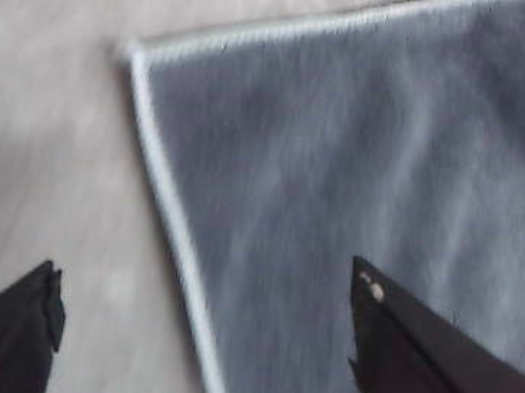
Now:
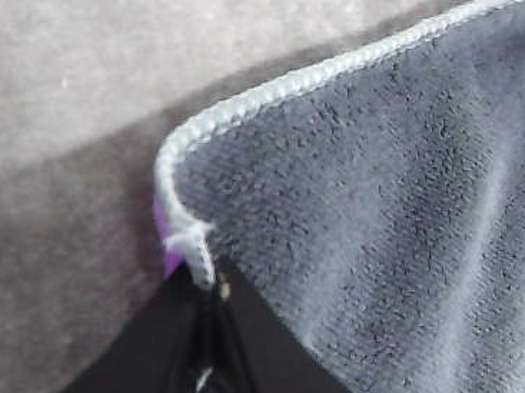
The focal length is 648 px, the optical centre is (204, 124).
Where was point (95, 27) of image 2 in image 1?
out of view
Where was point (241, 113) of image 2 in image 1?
[244, 38]
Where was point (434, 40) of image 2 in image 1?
[376, 23]
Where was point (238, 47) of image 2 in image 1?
[244, 5]
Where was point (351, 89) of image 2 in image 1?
[316, 41]
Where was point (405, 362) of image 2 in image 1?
[350, 212]
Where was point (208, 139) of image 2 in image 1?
[224, 48]
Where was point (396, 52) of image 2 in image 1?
[349, 25]
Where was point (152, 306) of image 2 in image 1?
on the gripper
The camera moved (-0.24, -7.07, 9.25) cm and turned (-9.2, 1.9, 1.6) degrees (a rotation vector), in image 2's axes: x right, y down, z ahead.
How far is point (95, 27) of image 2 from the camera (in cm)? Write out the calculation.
In image 1: out of view, so can't triangulate
Estimated depth ≈ 13.5 cm
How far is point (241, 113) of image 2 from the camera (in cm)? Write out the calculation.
In image 1: (244, 38)
Lens distortion: small
Corrected for the turn = (244, 38) rotated by (9.2, -1.9, -1.6) degrees = (219, -72)
Parallax in y = -72 − 113 = -185 px
Pixels from centre = -72 − 124 = -196 px
Depth = (focal length × move down − pixels from centre × move ahead) ÷ parallax = (648 × (-7.07) − (-196) × 9.25) ÷ (-185) = (-4581.36 − (-1813)) ÷ (-185) = -2768.36 ÷ (-185) = 15.0 cm
